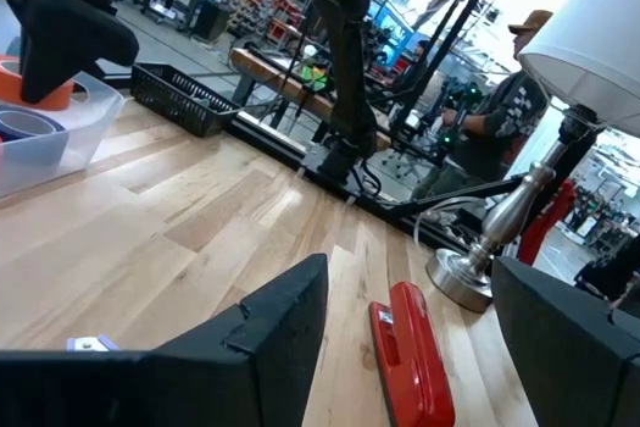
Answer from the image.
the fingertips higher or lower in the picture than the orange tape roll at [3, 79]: lower
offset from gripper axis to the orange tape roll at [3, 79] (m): left by 0.322 and up by 0.047
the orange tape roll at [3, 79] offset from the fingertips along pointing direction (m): 0.246
